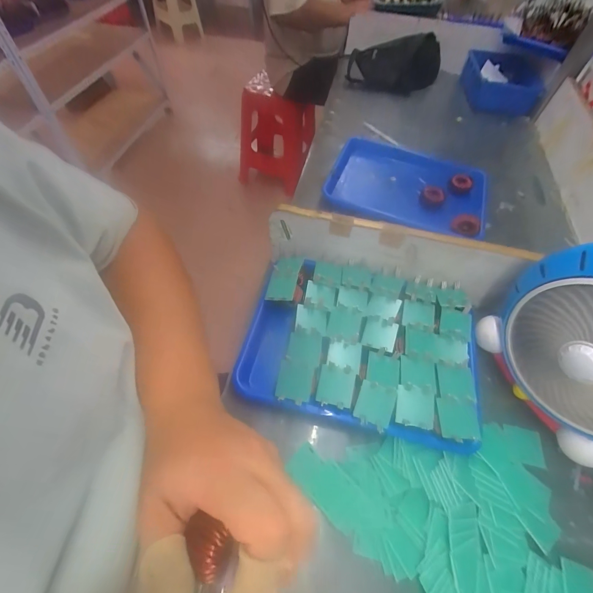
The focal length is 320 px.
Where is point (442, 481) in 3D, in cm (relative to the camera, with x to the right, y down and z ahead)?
(17.3, 21.9, 37.5)

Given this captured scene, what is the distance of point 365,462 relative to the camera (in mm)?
399

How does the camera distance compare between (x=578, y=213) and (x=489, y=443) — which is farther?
(x=578, y=213)

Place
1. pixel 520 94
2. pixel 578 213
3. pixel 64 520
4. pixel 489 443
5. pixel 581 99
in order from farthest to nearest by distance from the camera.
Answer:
1. pixel 520 94
2. pixel 581 99
3. pixel 578 213
4. pixel 489 443
5. pixel 64 520

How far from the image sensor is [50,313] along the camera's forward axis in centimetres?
20.1

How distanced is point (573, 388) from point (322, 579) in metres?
0.37

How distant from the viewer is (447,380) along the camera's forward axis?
0.42 metres

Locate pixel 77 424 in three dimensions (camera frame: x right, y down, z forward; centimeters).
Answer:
(-13.7, 8.0, 19.9)

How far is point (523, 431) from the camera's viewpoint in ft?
1.43

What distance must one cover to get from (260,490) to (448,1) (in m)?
2.88

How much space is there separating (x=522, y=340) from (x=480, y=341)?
0.200ft

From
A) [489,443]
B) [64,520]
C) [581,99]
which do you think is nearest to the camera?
[64,520]

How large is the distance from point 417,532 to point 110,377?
1.183 ft

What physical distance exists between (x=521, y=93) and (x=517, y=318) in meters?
0.95

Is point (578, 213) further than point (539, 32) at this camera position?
No

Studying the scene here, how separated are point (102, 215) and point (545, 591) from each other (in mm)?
583

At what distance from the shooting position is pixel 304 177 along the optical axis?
0.88 meters

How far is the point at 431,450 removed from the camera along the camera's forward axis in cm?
38.9

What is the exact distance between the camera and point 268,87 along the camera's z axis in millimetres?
1494

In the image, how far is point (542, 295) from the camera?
388mm

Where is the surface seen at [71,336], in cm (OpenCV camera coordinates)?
(-15.0, 2.7, 21.0)

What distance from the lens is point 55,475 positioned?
192 mm

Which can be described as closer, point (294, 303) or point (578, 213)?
point (294, 303)
